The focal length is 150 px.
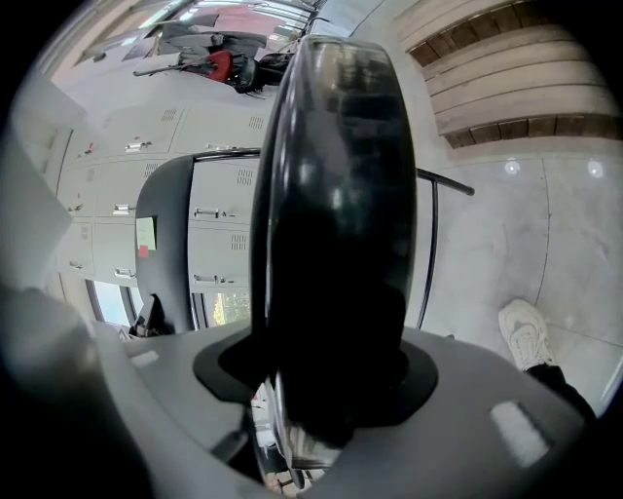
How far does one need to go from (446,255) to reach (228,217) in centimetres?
125.7

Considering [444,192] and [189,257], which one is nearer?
[189,257]

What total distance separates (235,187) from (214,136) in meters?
0.268

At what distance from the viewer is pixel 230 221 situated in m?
0.583

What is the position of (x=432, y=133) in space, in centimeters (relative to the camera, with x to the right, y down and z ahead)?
(69.9, -66.8, 60.9)

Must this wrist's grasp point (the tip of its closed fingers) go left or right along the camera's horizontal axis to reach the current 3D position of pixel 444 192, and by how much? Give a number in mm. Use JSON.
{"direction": "right", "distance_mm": 861}

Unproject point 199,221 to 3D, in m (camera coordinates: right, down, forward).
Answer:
(-0.493, -0.098, 0.524)

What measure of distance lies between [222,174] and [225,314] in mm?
1365

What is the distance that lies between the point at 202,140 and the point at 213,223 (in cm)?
38.6

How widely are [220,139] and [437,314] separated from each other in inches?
63.63

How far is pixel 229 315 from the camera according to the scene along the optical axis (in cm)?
130.7

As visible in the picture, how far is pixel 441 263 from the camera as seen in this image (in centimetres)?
80.3

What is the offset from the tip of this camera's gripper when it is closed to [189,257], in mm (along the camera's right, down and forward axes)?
(-537, 3, 412)

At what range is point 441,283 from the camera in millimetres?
796

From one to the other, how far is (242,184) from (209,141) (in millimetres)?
262

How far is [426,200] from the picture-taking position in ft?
2.848

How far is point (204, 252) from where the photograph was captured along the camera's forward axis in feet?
1.798

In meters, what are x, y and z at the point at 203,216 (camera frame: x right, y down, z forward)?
(-0.474, -0.118, 0.531)

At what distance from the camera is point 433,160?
25.79 inches

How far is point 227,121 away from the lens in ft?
1.655

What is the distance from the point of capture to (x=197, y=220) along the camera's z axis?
1.707 feet
